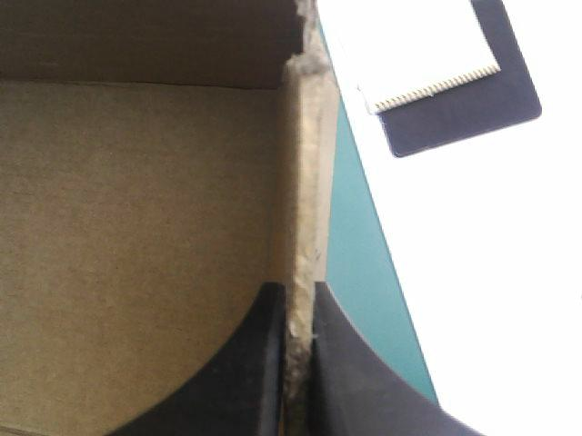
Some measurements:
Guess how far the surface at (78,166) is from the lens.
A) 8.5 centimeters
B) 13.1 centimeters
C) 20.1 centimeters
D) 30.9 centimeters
C
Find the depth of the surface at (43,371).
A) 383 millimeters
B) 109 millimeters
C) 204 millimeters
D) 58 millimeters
C
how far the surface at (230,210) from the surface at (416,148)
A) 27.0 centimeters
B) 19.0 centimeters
A
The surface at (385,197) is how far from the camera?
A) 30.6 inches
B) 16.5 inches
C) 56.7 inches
B
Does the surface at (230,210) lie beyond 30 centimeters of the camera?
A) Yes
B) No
B
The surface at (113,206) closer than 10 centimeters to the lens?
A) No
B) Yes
A
